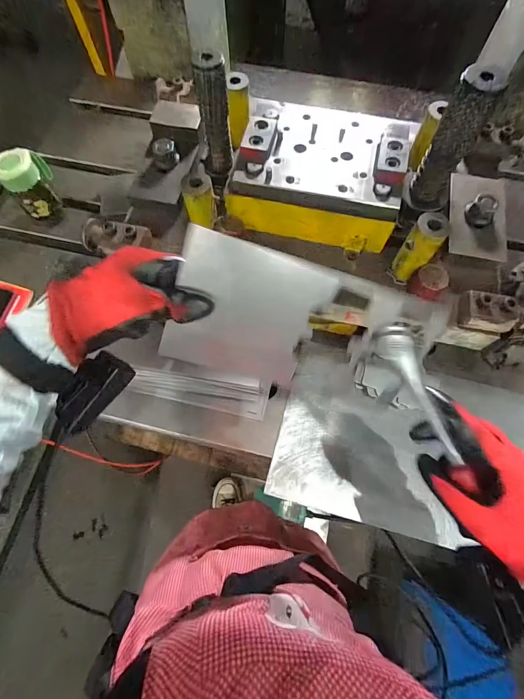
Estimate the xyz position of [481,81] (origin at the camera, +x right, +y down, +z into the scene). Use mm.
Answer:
(222, -271, 345)

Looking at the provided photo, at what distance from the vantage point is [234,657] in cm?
19.6

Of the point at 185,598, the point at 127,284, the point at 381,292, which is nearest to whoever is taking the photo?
the point at 127,284

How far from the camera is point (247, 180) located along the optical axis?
453 mm

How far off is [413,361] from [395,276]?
0.874 feet

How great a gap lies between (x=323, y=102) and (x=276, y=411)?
1.100 m

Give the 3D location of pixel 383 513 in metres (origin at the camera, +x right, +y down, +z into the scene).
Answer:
(0.181, 0.243, 0.505)

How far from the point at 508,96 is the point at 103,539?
1.894 metres

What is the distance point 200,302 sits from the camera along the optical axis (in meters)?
0.278

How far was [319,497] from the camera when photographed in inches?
20.24

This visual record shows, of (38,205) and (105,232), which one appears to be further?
(38,205)

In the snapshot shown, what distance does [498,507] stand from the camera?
25.6 centimetres

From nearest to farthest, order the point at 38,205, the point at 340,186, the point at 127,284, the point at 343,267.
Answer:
the point at 127,284, the point at 340,186, the point at 343,267, the point at 38,205

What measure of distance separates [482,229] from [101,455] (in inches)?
59.83

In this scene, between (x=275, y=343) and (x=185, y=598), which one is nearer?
(x=185, y=598)

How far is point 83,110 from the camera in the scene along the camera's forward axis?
0.812 metres

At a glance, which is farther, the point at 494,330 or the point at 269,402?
the point at 269,402

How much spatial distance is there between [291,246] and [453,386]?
362mm

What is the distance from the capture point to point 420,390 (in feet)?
0.849

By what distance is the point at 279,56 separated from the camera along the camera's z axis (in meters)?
1.776

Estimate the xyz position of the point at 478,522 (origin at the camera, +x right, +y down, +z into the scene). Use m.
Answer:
(0.167, 0.133, 0.263)

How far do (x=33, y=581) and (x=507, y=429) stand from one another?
155.2cm

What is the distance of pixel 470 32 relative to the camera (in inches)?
55.89
